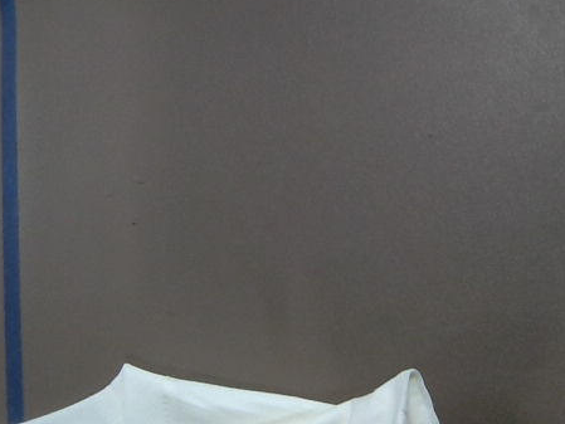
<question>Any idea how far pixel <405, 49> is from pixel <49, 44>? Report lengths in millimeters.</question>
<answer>202 millimetres</answer>
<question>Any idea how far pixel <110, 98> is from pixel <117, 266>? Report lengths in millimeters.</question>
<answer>91 millimetres</answer>
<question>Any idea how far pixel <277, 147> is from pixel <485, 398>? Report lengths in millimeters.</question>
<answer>146 millimetres</answer>
